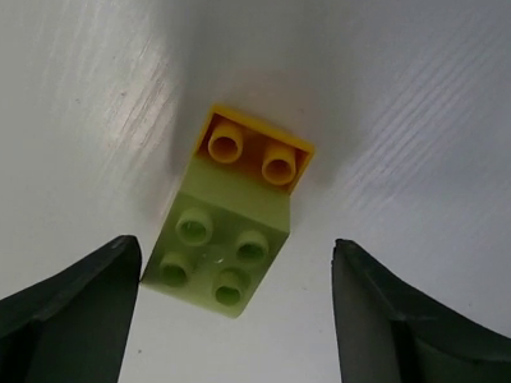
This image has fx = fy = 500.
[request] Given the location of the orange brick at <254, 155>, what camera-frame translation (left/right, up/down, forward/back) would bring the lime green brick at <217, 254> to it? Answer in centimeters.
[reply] 1.0 to the right, 2.8 up, 0.6 forward
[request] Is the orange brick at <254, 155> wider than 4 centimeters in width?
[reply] no
